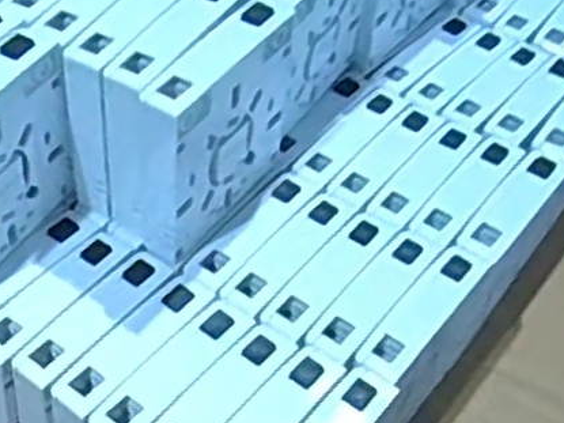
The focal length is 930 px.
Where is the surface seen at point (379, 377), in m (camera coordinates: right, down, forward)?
(0.039, 0.068, 0.386)

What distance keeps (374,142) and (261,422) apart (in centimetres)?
18.0

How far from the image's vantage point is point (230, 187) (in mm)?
433

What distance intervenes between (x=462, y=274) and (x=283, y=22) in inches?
5.37

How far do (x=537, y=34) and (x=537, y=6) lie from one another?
0.027 meters

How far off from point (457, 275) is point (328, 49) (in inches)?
5.30

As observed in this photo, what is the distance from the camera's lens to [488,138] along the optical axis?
0.499 metres

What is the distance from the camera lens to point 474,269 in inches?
17.20

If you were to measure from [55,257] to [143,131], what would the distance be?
0.253 feet

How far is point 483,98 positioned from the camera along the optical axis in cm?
51.9

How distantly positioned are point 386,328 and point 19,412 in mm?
163

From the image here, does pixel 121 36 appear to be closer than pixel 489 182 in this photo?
Yes

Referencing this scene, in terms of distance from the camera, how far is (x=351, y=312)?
0.408 metres

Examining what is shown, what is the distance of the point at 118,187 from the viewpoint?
0.411m

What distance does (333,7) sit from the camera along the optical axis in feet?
1.513

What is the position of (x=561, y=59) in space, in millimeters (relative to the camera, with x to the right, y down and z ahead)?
(150, -82, 546)

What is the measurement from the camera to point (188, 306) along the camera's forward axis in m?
0.398

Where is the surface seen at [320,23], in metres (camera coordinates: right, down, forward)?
(0.016, -0.088, 0.455)

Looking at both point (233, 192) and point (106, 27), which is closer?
point (106, 27)

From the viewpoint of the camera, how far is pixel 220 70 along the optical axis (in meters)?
0.377
